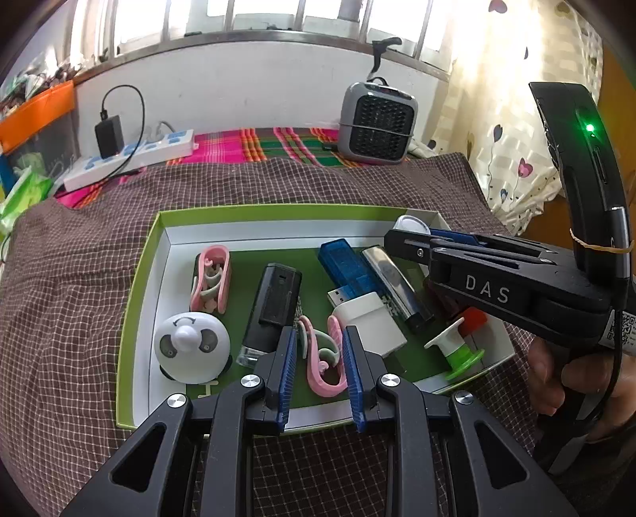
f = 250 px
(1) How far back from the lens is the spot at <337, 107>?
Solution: It's 45.0 cm away.
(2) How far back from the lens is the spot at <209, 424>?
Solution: It's 6.1 cm away.
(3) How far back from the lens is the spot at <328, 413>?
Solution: It's 12.1 cm away.
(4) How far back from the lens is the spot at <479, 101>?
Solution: It's 36.7 cm away.
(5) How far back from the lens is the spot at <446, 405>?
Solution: It's 6.5 cm away.
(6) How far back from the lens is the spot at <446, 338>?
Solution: It's 13.7 cm away.
